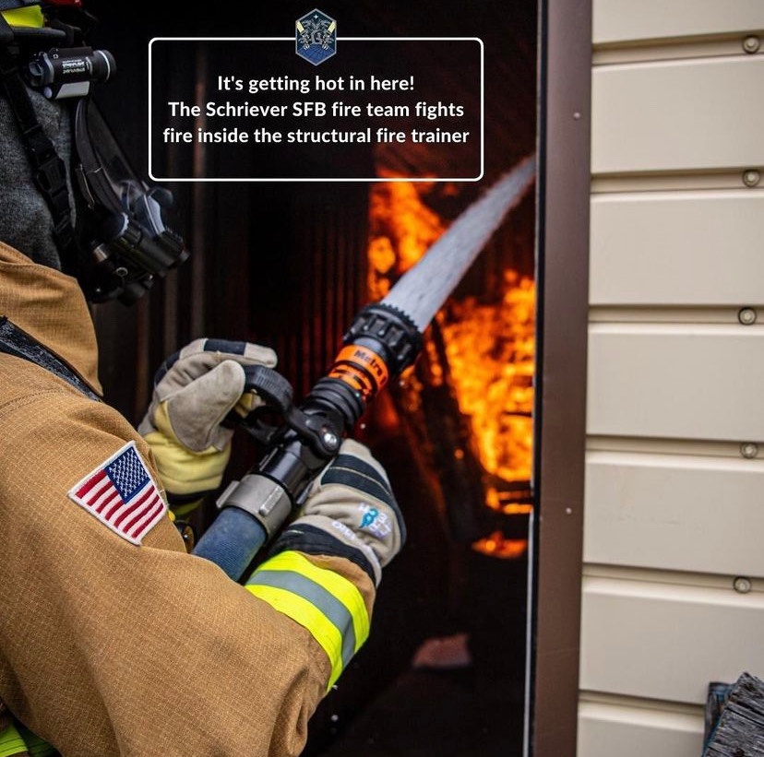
Measured from the camera, the closer of point (22, 216) and the leather firefighting glove at (199, 415) is point (22, 216).
Measured from the camera, the closer of point (53, 622) and point (425, 170) is point (53, 622).
Measured from the camera, the closer of the yellow reflective stripe on sleeve at (316, 604) and point (472, 348) is the yellow reflective stripe on sleeve at (316, 604).
Going straight from the yellow reflective stripe on sleeve at (316, 604) to the leather firefighting glove at (199, 415) covers 0.32 m.
The 3D distance between point (53, 622) and point (472, 348) comes to 0.68 m.
Point (425, 170) and point (22, 216) are 0.55 m apart.
